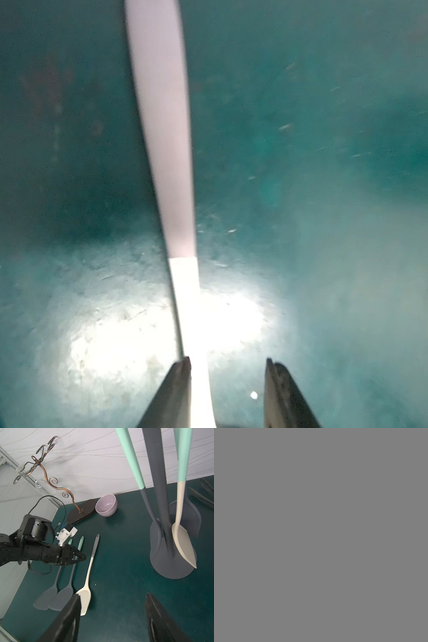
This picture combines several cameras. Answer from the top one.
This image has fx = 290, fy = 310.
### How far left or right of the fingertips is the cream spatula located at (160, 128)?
Roughly 2.9 cm left for the cream spatula located at (160, 128).

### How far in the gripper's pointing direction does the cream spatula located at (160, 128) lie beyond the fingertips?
6.3 cm or so.

